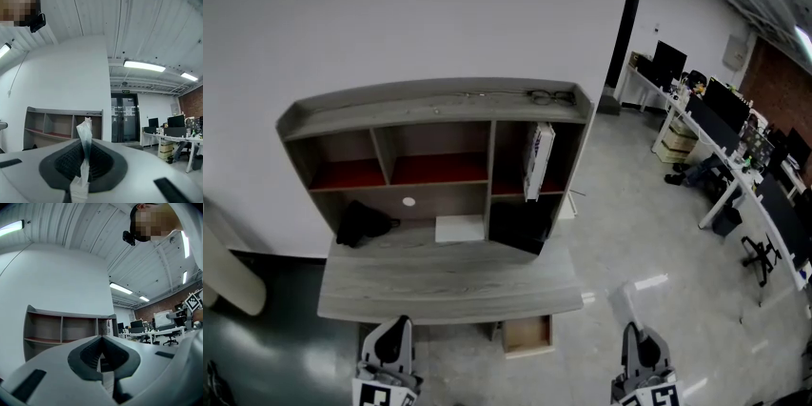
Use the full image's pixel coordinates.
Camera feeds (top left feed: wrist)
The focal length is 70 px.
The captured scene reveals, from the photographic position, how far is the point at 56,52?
3.312 ft

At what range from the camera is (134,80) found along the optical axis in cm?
276.2

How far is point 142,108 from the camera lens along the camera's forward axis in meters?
3.68

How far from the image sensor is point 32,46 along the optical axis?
1055 millimetres

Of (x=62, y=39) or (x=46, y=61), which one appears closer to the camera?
(x=46, y=61)

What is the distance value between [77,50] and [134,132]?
3.91 m

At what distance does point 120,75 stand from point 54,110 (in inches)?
98.75

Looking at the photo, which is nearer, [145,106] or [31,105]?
[31,105]

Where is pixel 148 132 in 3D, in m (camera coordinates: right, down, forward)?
(2.166, 1.342, 2.913)

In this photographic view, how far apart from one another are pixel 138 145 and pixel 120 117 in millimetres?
1663

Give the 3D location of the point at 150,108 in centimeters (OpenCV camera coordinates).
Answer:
(268.2, 36.3, 367.7)

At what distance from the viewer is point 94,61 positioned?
0.95 meters

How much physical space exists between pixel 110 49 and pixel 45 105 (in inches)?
75.81

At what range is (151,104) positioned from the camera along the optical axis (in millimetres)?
3742

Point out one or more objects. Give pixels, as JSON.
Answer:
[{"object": "packet", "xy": [84, 132]}]

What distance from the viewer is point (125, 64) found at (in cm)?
159.0

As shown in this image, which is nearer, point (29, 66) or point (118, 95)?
point (29, 66)

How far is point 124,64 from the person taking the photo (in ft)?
5.23
